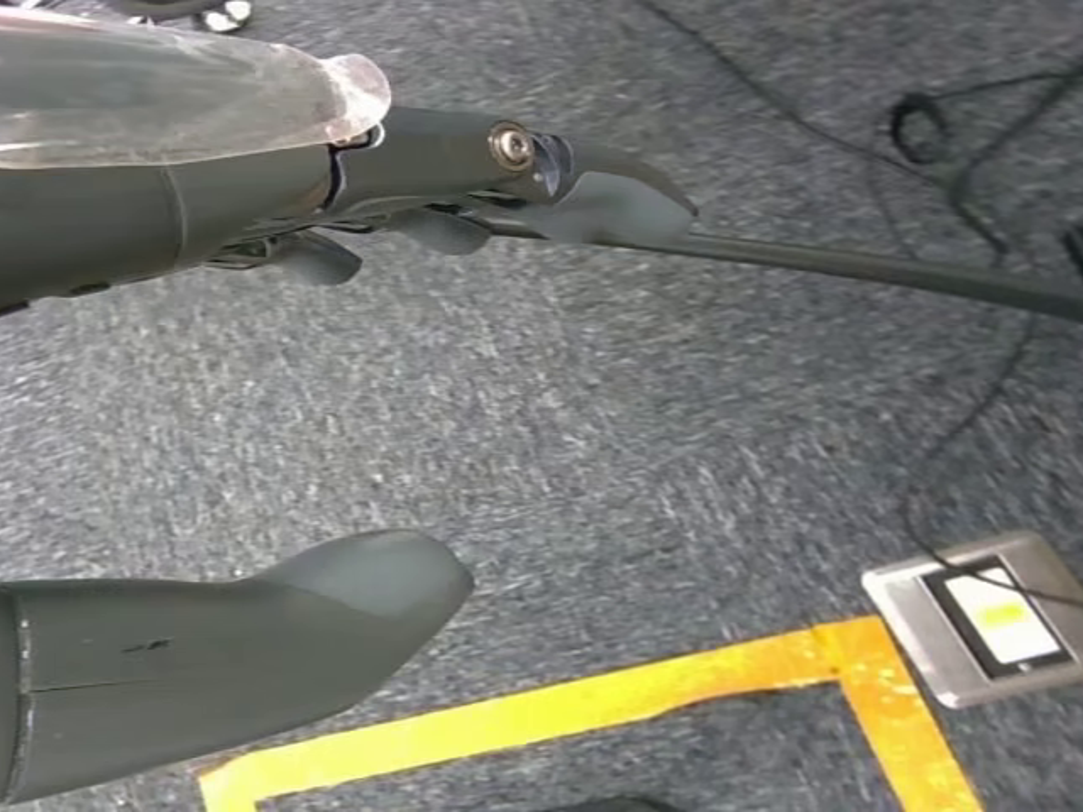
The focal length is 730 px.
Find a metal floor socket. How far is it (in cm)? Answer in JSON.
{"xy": [994, 641], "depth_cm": 55.1}
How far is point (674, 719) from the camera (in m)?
0.569
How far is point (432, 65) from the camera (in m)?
0.757
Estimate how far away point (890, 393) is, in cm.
58.7
